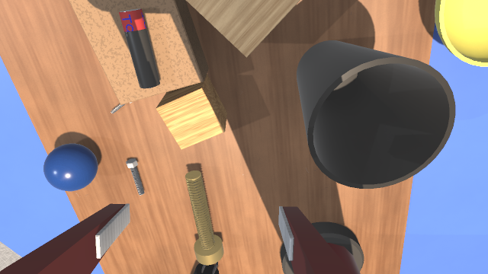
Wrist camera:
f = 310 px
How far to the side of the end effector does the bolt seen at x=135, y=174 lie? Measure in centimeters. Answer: Just about 8.6cm left.
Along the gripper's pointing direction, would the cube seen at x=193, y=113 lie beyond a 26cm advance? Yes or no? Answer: no
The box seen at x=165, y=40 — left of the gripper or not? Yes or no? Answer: yes
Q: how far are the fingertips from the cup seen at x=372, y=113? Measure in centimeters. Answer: Roughly 15.5cm.
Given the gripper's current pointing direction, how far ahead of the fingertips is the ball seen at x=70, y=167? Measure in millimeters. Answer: Around 131mm to go.
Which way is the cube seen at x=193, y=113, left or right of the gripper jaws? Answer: I'm going with left.
